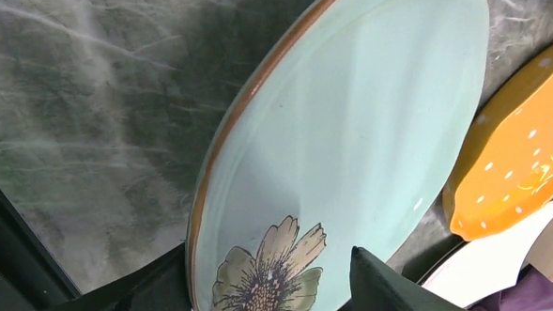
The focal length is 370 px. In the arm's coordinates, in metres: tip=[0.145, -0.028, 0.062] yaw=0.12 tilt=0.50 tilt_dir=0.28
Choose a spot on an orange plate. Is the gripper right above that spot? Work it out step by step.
Orange plate: pixel (527, 145)
Going straight down, the gripper lands at: (225, 172)
Offset right in the image: about 0.245 m
Offset up in the image: about -0.056 m (measured parallel to the ground, though from here the point appears above the landing spot)
Image right, in the arm's axes = (cos(yaw), sin(yaw)) = (cos(0.12), sin(0.12)) = (0.993, 0.120)
Image up, in the arm's axes = (-sin(yaw), cos(yaw)) = (-0.120, 0.993)
Move = offset right * image right + offset up * image up = 0.245 * (0.993, 0.120) + (-0.056) * (-0.120, 0.993) = (0.250, -0.026) m
Goal = tip + move = (0.145, -0.028) + (0.250, -0.026) = (0.395, -0.054) m
Length of the move = sqrt(0.250^2 + (-0.026)^2) = 0.251 m
Lined up (within 0.02 m)? 0.251 >= 0.02, so no
